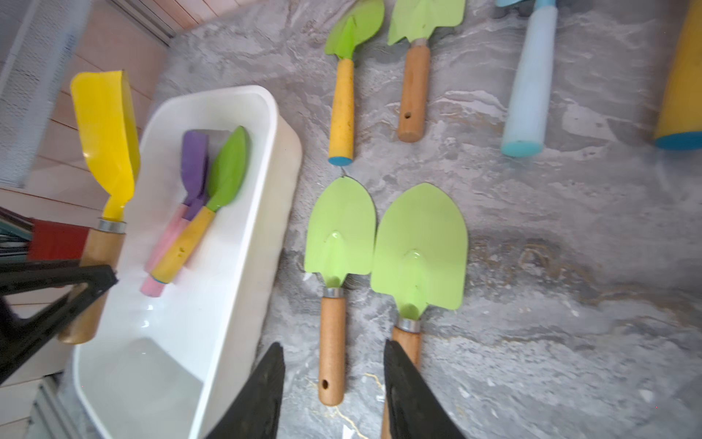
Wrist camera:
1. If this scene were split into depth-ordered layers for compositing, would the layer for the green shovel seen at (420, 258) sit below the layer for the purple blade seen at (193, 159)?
No.
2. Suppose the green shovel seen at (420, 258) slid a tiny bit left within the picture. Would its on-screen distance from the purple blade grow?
No.
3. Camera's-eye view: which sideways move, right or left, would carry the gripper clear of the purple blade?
Right.
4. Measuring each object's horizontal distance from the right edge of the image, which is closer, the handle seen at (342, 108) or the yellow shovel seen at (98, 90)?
The handle.
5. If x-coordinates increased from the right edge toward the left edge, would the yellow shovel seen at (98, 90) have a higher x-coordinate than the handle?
Yes.
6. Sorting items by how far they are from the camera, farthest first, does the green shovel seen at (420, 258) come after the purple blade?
Yes.
